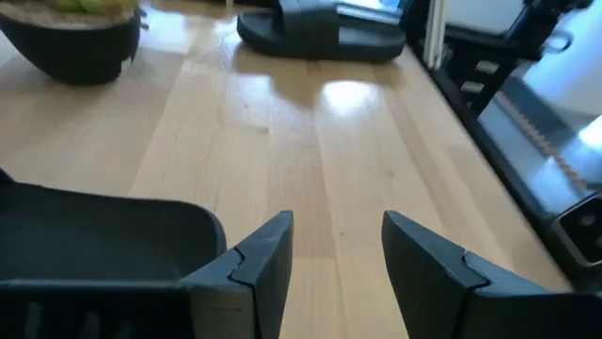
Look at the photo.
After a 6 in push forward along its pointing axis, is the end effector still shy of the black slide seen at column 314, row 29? Yes.
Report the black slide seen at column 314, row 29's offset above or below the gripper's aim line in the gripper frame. 3.6 in up.
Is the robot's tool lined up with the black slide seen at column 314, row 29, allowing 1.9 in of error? No.
